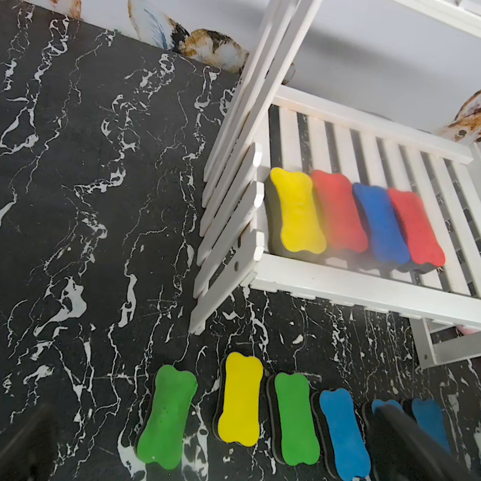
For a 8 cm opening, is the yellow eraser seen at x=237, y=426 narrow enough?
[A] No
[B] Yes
[B] Yes
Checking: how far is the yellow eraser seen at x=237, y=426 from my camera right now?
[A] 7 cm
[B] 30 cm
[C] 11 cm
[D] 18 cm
[B] 30 cm
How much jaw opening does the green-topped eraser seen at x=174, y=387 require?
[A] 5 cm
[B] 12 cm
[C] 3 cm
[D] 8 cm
[C] 3 cm
